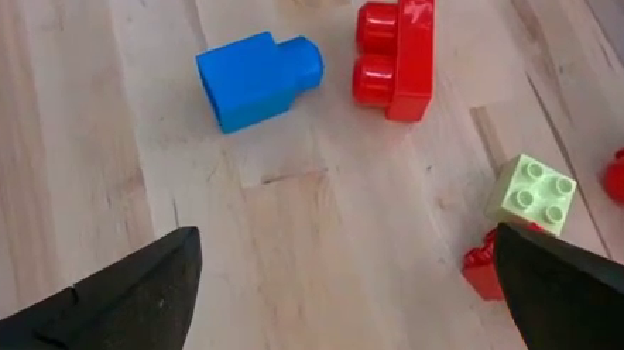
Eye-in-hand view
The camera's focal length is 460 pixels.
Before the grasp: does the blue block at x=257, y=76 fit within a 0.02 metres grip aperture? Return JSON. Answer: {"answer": false}
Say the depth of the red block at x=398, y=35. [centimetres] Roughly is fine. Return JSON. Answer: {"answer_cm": 23}
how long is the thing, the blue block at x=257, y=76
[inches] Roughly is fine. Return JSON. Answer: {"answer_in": 2}
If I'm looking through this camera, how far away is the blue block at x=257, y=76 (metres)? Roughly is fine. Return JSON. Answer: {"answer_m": 0.21}
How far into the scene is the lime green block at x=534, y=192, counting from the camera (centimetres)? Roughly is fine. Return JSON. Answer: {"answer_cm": 22}
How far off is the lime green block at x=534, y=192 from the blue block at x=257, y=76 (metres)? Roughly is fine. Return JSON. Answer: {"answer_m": 0.15}
